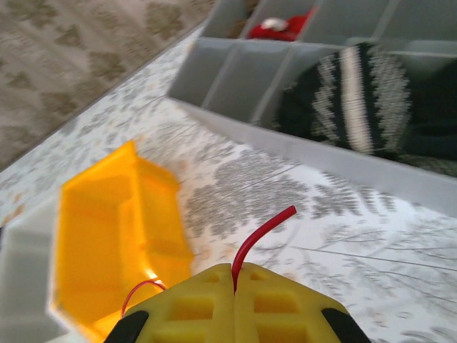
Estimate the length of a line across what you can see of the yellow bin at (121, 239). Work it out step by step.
Physical size ≈ 14.4 cm
Edge pixels: (68, 182), (140, 281)
Size in pixels = √((140 - 68)² + (281 - 182)²) = 122 px
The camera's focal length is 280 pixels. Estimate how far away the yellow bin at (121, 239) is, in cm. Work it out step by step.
Distance from the camera = focal length · physical size / size in pixels = 280 · 14.4 / 122 = 33.0 cm
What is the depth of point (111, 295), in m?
0.31
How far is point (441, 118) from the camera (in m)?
0.15
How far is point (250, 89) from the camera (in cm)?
29.9
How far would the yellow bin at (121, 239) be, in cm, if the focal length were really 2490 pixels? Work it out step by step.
Distance from the camera = focal length · physical size / size in pixels = 2490 · 14.4 / 122 = 293.9 cm
